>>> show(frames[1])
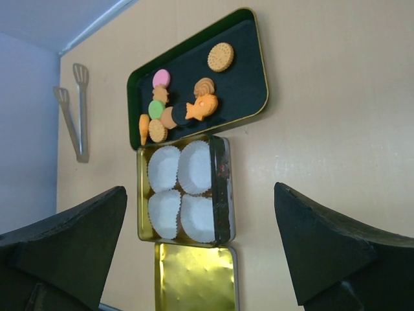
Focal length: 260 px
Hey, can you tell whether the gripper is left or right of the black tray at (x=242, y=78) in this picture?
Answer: Left.
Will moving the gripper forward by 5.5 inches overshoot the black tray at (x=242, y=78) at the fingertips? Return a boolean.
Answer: False
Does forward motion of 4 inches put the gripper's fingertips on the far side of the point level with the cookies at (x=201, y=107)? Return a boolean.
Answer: False
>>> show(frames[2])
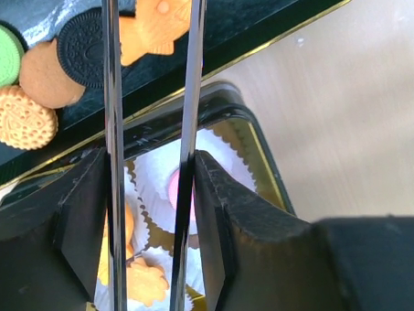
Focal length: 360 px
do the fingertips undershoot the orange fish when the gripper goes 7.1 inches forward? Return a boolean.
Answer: False
